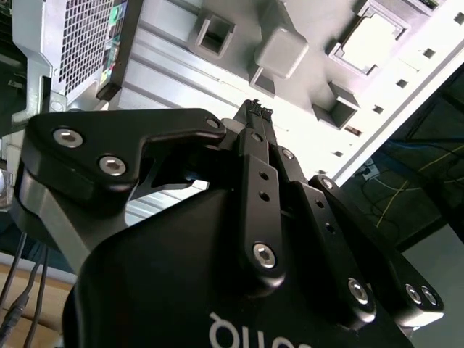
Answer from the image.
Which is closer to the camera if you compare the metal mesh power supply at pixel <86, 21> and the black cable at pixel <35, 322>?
Looks like the metal mesh power supply.

